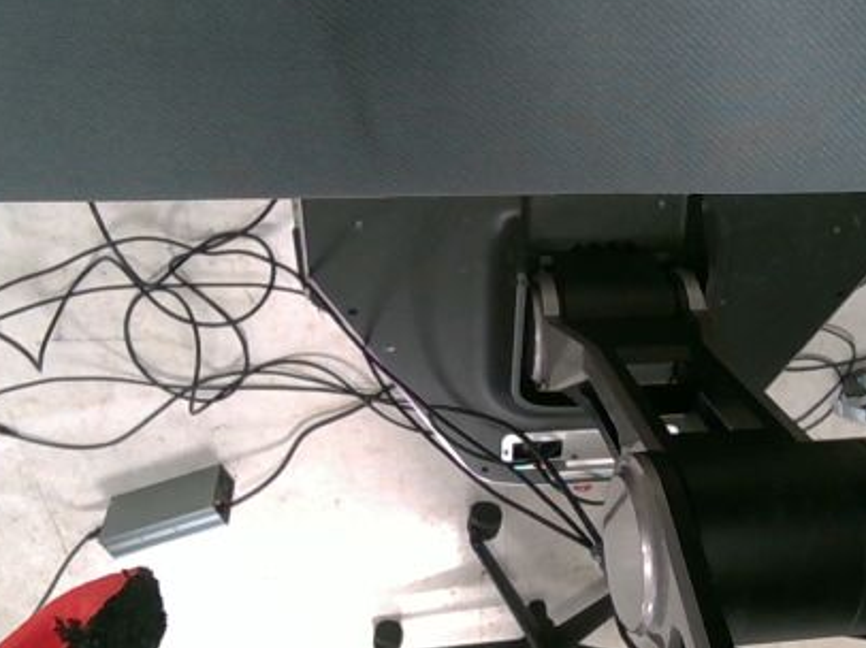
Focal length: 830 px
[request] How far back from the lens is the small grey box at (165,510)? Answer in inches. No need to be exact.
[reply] It's about 52 inches away.
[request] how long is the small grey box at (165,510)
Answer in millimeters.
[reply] Around 226 millimeters long.
